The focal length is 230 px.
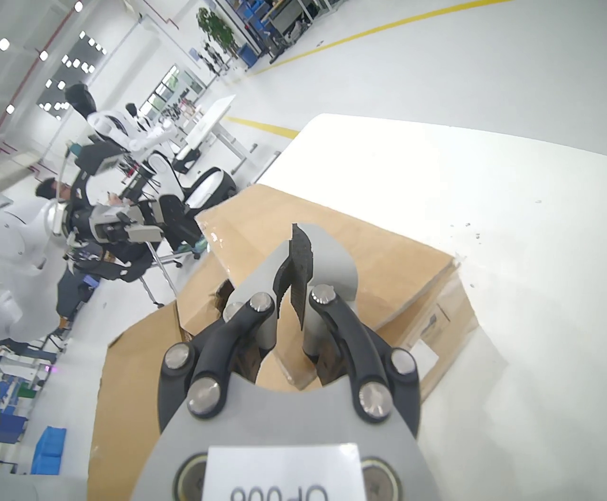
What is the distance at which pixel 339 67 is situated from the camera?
91.49 inches

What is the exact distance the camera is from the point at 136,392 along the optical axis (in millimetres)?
247

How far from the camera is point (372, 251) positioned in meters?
0.16

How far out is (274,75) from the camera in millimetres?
3914

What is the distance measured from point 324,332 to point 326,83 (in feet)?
9.41

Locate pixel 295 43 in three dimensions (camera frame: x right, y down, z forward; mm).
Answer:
(-8, -3870, 4180)

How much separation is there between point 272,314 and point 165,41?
7839 mm

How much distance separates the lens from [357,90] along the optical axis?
186.4cm

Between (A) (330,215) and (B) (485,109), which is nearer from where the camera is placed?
(A) (330,215)

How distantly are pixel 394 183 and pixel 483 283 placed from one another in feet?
0.71

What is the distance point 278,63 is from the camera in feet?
13.74

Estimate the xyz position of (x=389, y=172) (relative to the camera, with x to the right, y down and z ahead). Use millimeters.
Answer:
(171, -132, 415)

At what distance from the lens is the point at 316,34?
11.755 feet

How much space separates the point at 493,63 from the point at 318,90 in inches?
65.51

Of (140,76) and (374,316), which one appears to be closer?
(374,316)

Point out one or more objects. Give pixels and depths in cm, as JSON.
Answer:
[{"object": "green potted plant", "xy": [216, 23], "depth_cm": 490.5}]

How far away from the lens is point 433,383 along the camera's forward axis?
0.715 feet

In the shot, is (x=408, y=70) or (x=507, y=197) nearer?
(x=507, y=197)
